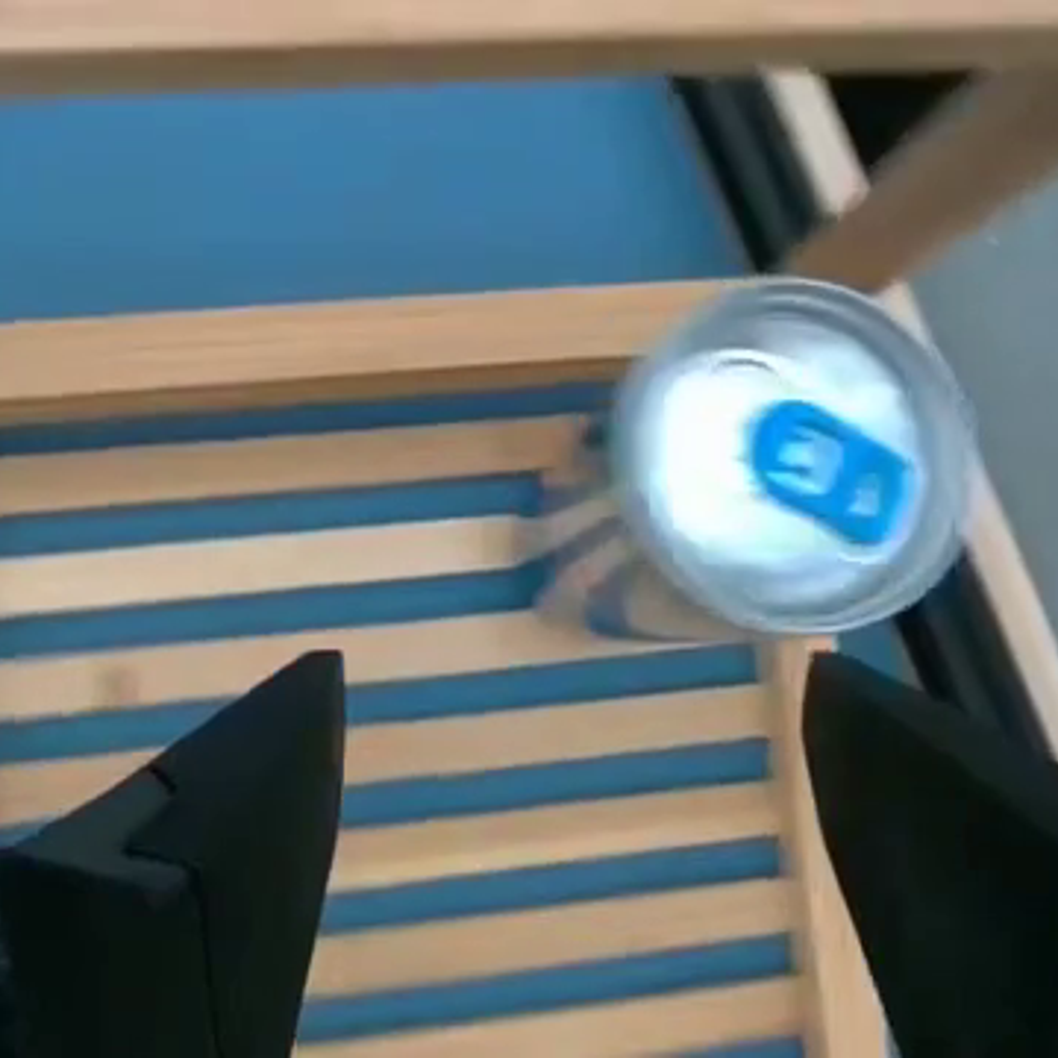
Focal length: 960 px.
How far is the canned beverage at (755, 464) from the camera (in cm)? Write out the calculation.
Actual size ≈ 4.7 cm
Endpoints: (755, 286), (755, 633)
Apparent size = 633 - 286 = 347 px
Depth = focal length × actual size / apparent size = 960 × 4.7 / 347 = 13.0 cm
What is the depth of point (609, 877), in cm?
25.4
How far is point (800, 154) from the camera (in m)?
0.269
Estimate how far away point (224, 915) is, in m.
0.068
